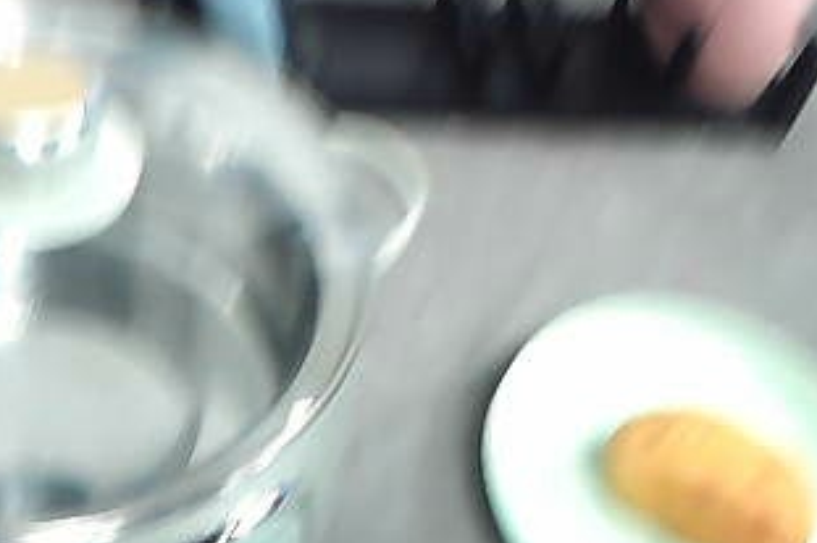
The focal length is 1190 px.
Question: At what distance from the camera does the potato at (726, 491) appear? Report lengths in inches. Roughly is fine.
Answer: The potato at (726, 491) sits about 20 in away.

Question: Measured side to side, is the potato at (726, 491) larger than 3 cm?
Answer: yep

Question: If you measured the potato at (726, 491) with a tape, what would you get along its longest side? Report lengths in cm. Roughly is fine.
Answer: Looks like 9 cm.

